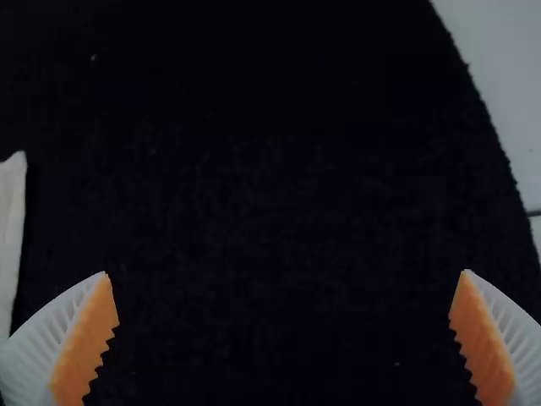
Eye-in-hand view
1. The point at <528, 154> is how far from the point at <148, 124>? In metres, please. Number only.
0.240
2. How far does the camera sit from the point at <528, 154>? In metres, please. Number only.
0.262
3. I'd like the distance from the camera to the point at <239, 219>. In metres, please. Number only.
0.232
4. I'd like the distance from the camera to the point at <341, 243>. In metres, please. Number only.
0.224
